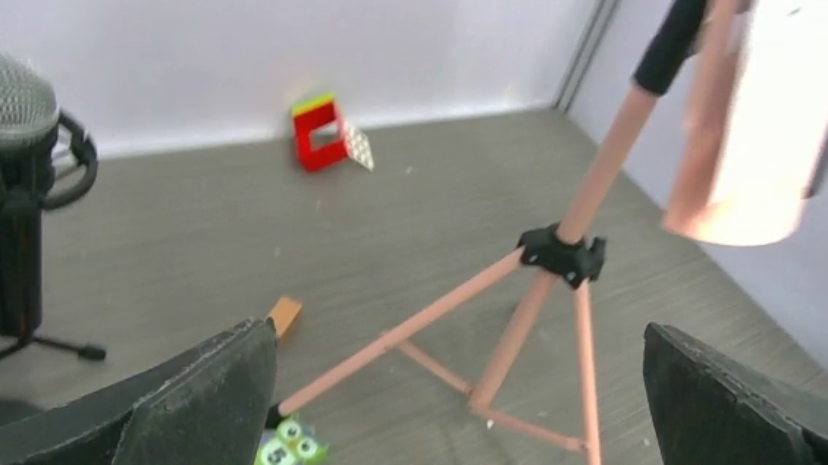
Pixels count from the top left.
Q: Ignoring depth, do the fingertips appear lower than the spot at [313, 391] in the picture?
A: No
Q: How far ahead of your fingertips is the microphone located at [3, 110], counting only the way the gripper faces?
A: About 0.196 metres
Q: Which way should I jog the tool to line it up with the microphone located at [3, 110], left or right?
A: Left
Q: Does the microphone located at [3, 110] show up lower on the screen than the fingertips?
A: No
